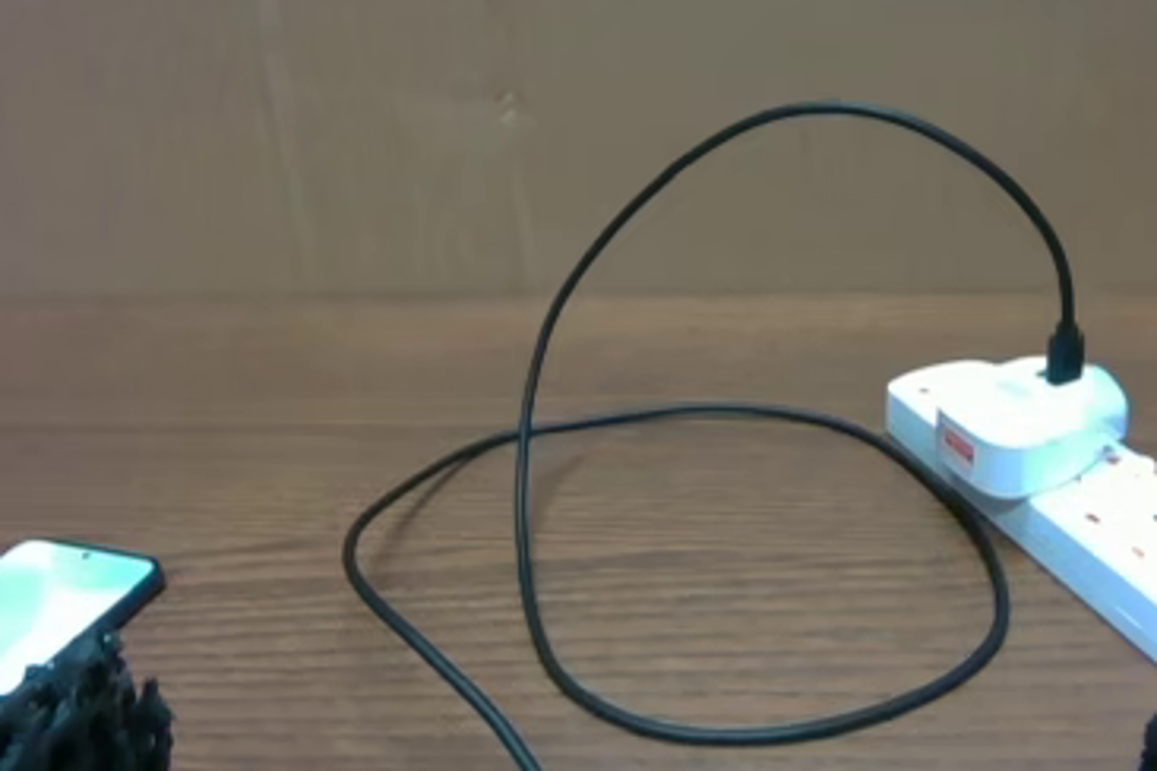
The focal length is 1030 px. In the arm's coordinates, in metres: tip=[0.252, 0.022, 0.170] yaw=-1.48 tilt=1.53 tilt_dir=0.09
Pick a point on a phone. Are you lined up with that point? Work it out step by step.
Phone: at (52, 592)
Spot straight below the gripper: below the image
Gap right in the image ≈ -0.255 m
Gap up in the image ≈ 0.237 m
Image right, in the arm's axes = (cos(yaw), sin(yaw)) = (cos(-1.48), sin(-1.48)) = (0.091, -0.996)
Image up, in the arm's axes = (-sin(yaw), cos(yaw)) = (0.996, 0.091)
Move = gap right × image right + gap up × image up = -0.255 × (0.091, -0.996) + 0.237 × (0.996, 0.091) = (0.213, 0.276) m
New position = tip + move = (0.252, 0.022) + (0.213, 0.276) = (0.465, 0.298) m
Distance to move = √(0.213² + 0.276²) = 0.349 m
Lined up (within 0.02 m)? 0.349 ≥ 0.02, so no
